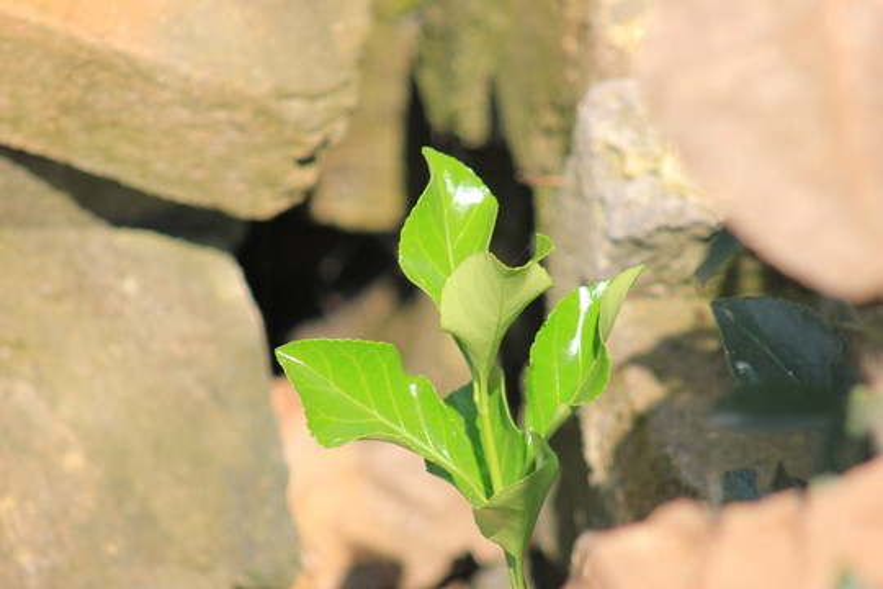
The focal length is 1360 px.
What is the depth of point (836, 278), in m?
0.226
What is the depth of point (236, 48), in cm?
42.1
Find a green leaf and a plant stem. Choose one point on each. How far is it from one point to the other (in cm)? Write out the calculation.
Green leaf: at (378, 404), depth ≈ 31.4 cm
Plant stem: at (488, 432), depth ≈ 31.6 cm
Offset across the image ≈ 2.6 cm
Depth offset = 31.6 − 31.4 = 0.2 cm
Straight-line distance = √(offset across the image² + depth offset²) = √(2.6² + 0.2²) = 2.6 cm
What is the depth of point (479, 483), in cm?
32.2
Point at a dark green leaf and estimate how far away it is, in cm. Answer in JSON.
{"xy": [784, 346], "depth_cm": 30.9}
